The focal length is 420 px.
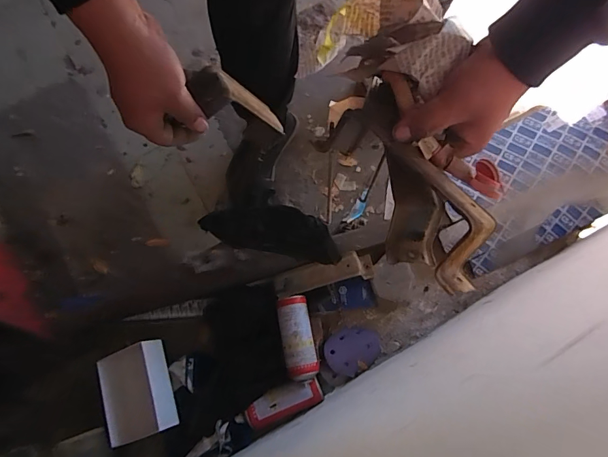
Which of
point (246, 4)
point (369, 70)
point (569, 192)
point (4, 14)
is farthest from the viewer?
point (4, 14)

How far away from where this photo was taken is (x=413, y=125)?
393 mm

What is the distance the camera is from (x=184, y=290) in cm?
95.2

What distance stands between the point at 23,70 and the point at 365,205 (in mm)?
959

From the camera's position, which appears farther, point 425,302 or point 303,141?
point 303,141

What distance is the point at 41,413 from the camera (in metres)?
0.823

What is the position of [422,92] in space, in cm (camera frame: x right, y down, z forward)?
(11.6, -13.4, 40.8)

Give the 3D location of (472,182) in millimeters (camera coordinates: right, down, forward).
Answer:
(171, -46, 418)

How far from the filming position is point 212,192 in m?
1.028

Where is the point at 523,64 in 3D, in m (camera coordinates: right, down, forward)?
(0.192, -0.143, 0.361)

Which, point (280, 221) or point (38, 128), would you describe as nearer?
point (280, 221)

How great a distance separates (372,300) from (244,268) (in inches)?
11.56

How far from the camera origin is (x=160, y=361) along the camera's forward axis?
2.798ft

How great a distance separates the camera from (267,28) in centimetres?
66.9

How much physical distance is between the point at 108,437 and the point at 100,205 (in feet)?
1.685

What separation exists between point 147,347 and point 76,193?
0.434 metres

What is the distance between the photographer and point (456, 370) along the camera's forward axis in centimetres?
48.4

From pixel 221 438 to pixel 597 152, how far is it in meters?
1.011

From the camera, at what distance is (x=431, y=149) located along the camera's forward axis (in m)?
0.420

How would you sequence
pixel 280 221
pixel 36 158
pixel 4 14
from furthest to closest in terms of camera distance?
pixel 4 14 > pixel 36 158 > pixel 280 221

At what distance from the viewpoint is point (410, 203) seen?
0.419m

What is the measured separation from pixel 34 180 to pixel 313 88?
28.53 inches

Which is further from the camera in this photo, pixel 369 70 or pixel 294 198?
pixel 294 198
